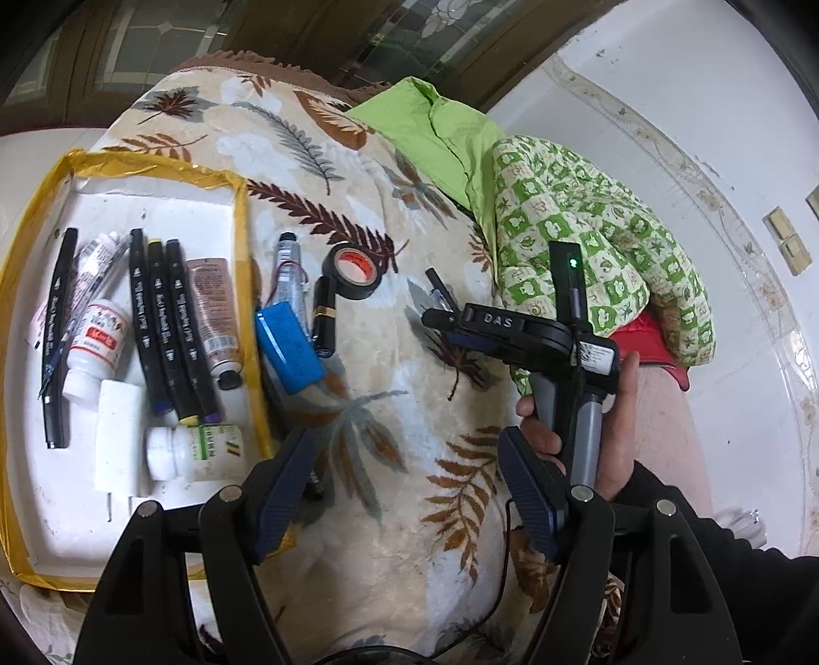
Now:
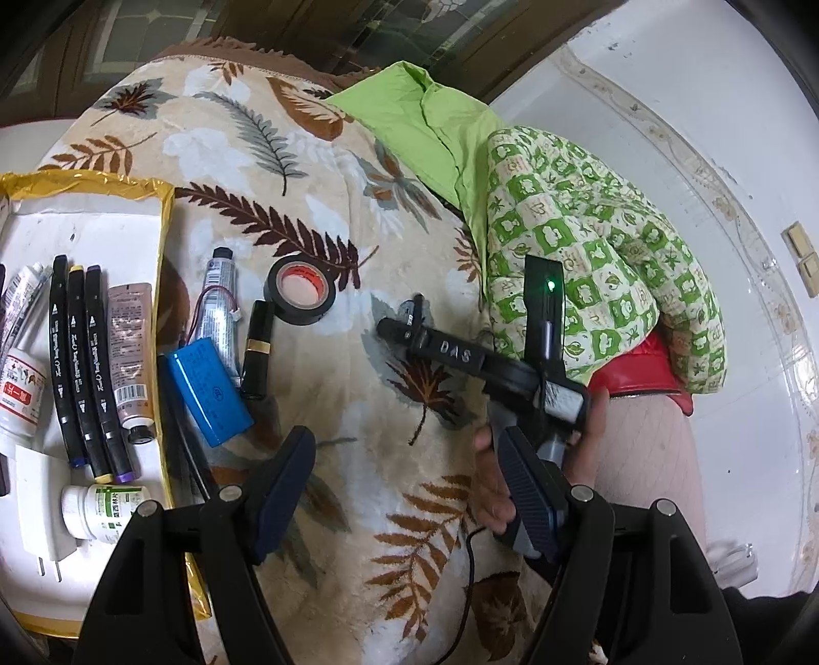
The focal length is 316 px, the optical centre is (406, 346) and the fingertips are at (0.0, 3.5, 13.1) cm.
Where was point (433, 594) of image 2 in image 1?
[480, 529]
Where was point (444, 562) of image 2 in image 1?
[486, 500]
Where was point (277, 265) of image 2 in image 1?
[334, 249]
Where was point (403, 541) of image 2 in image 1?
[449, 484]
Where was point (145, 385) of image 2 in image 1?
[235, 336]
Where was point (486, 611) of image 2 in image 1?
[522, 559]
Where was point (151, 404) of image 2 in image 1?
[241, 353]
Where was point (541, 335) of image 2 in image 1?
[570, 301]
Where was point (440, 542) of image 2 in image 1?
[482, 482]
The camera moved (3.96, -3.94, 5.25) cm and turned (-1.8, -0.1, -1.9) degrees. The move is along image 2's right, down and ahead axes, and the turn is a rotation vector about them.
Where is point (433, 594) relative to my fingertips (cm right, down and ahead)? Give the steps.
Same point in image 1: (480, 529)
Lens distortion: too large to triangulate
Depth by eye ≈ 20.9 cm
Right of the camera ≈ 2.3 cm
Down from the camera ≈ 21.3 cm
Offset = (right, down, depth) - fingertips = (2.3, 21.3, 20.9) - (0.0, 3.5, 13.1) = (2.3, 17.8, 7.8) cm
Is that point where the fingertips would close? no
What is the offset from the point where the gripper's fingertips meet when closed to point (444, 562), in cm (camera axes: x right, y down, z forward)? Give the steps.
Same point in image 1: (486, 500)
Lens distortion: too large to triangulate
Depth by eye ≈ 21.2 cm
Right of the camera ≈ 3.1 cm
Down from the camera ≈ 17.6 cm
Offset = (right, down, depth) - fingertips = (3.1, 17.6, 21.2) - (0.0, 3.5, 13.1) = (3.1, 14.1, 8.1) cm
Is that point where the fingertips would close? no
